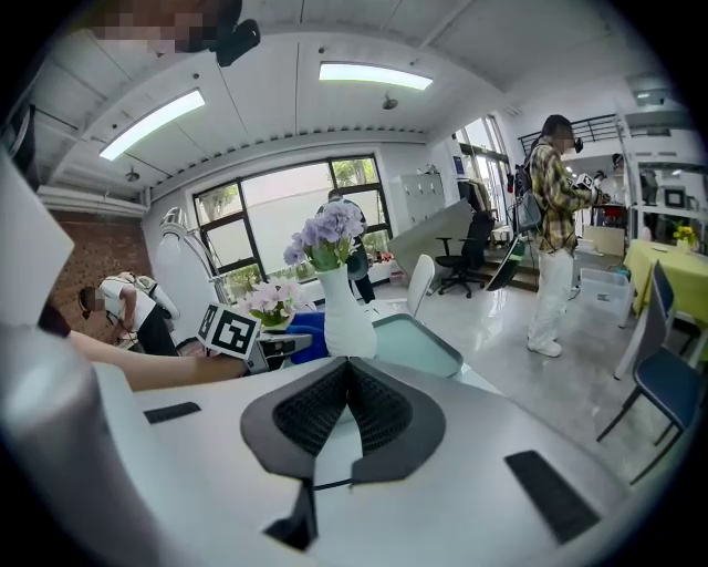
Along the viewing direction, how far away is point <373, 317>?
0.5 meters.
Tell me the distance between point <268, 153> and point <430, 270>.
3.0 meters.
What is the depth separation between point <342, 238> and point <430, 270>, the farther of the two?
0.4 meters.
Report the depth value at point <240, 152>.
2.0 meters.
